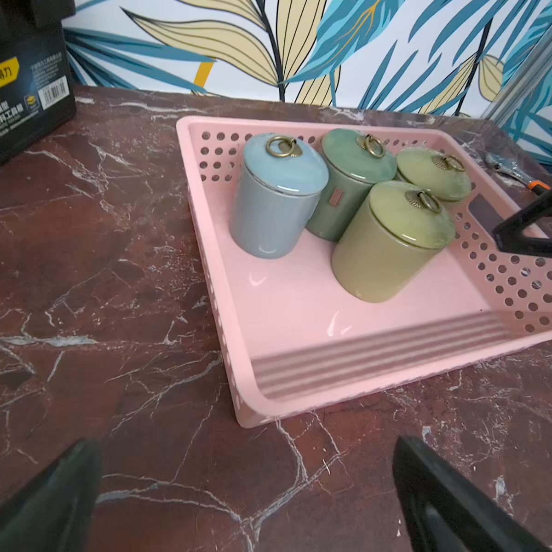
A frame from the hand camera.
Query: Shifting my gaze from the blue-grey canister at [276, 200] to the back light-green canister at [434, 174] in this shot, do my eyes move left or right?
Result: right
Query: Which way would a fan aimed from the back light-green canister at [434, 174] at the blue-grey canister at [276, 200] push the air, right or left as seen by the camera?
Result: left
